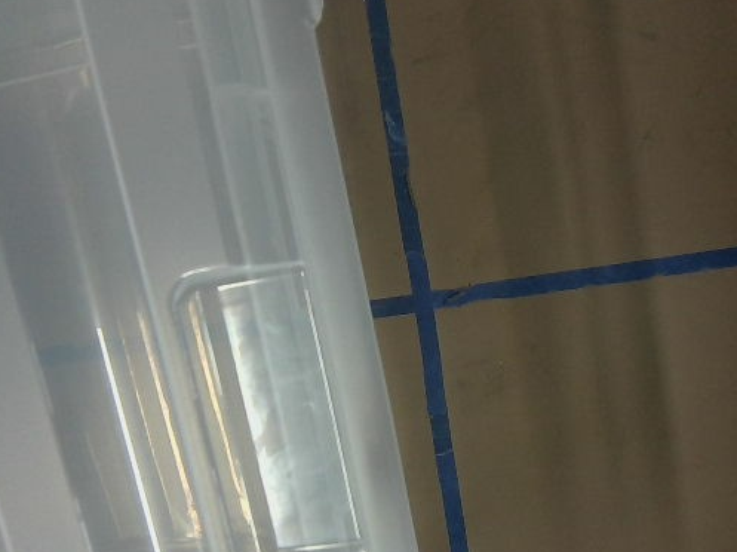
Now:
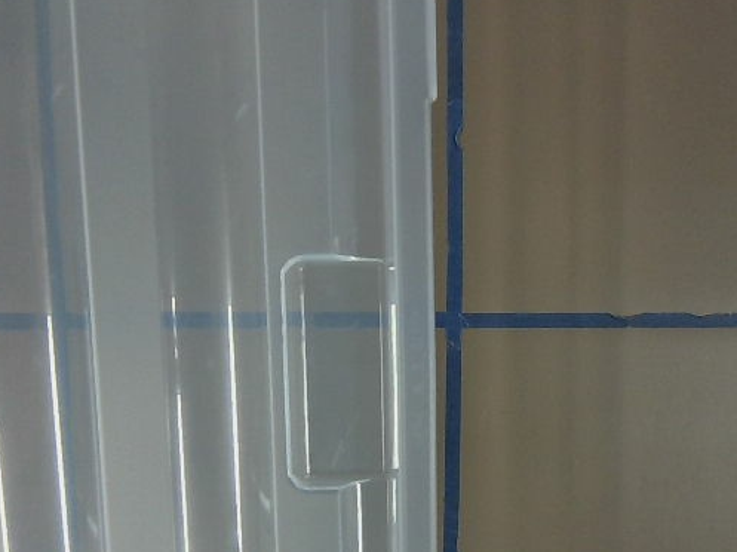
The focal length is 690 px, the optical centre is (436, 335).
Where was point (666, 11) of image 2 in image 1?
out of view
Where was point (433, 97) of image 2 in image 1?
out of view
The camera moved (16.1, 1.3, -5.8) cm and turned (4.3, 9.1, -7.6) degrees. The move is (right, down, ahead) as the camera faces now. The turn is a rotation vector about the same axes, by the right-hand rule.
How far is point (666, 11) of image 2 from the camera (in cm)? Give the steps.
Match in image 1: out of view, so can't triangulate
Estimated depth ~ 43.2 cm
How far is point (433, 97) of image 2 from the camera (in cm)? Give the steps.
Match in image 1: out of view, so can't triangulate
Estimated depth ~ 42.4 cm
